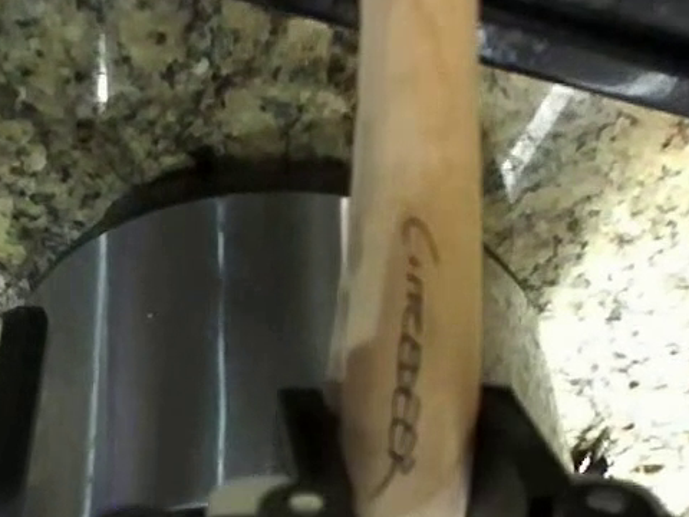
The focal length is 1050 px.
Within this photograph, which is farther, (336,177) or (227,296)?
(336,177)

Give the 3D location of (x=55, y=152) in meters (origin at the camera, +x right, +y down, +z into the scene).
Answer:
(-0.118, -0.043, 0.425)

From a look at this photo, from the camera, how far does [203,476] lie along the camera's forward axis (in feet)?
1.004

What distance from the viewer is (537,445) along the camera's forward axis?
0.491ft

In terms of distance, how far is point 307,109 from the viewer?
0.422 meters

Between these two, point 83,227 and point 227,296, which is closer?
point 227,296

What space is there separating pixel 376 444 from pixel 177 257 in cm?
22.8

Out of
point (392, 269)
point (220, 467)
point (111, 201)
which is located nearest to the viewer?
point (392, 269)

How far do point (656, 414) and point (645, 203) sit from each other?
0.508 feet

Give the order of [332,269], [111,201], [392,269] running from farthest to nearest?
[111,201] > [332,269] > [392,269]

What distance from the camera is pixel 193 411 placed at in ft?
1.066

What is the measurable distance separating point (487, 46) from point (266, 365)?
11.9cm

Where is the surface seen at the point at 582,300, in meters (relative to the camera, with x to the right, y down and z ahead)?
(0.109, 0.021, 0.509)

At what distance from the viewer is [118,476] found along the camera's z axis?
0.315 m

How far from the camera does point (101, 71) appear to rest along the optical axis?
40.1 cm

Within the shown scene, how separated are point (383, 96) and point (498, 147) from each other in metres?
0.280

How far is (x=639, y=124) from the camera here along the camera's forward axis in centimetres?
43.9

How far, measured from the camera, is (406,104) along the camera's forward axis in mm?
167

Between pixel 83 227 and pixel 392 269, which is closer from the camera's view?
pixel 392 269

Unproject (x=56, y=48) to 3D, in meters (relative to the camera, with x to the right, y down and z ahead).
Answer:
(-0.108, -0.079, 0.392)

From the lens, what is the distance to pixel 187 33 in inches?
15.49

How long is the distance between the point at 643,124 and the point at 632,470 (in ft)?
0.812

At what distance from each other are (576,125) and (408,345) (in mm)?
296
